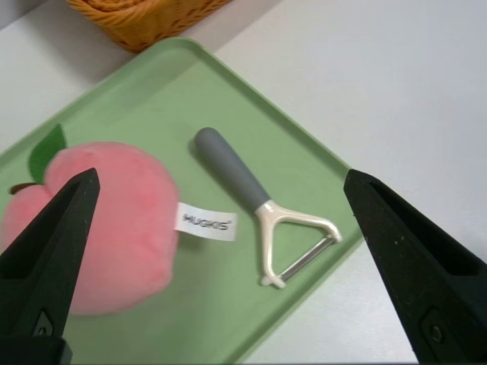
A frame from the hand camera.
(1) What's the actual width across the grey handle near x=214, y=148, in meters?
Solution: 0.022 m.
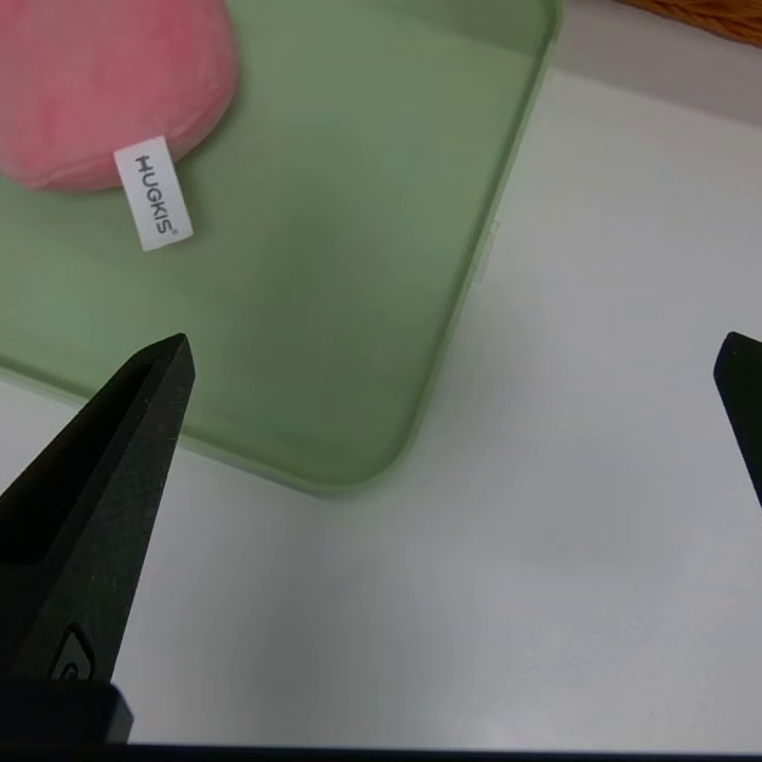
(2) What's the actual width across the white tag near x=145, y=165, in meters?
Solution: 0.021 m.
